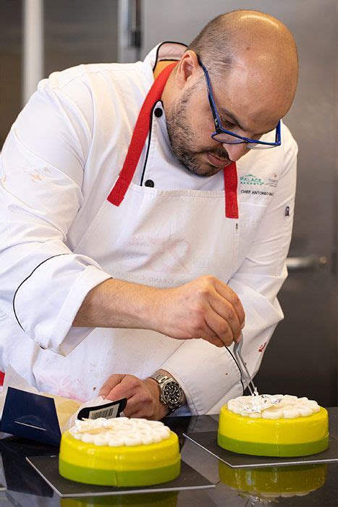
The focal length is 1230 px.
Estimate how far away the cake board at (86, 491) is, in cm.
158.7
